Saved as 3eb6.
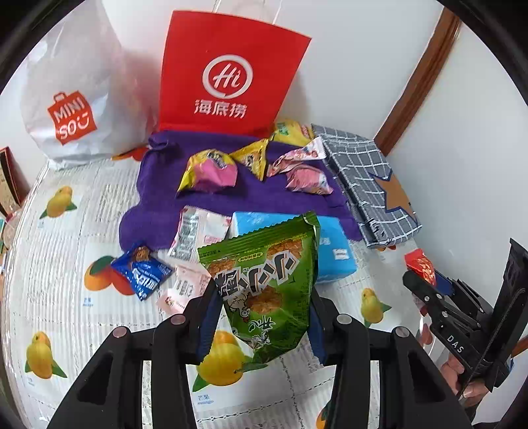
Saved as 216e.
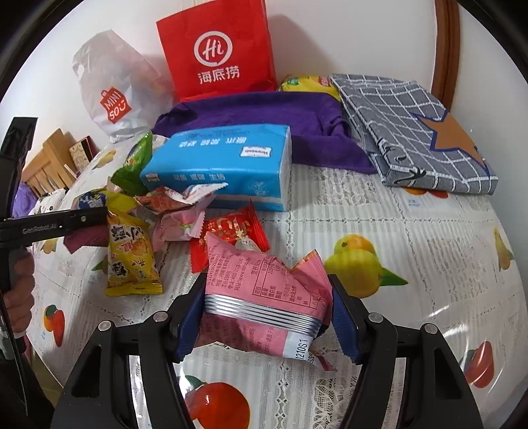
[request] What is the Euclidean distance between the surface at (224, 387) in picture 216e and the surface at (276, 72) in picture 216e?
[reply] 0.589 m
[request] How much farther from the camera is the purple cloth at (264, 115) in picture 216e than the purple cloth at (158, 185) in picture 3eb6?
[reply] 0.082 m
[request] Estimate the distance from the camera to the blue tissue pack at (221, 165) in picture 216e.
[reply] 0.169 m
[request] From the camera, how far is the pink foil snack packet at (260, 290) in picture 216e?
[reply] 0.088 m
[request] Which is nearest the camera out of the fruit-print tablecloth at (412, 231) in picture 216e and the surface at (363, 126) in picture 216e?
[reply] The fruit-print tablecloth at (412, 231) in picture 216e
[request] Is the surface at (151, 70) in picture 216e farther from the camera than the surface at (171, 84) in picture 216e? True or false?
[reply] False
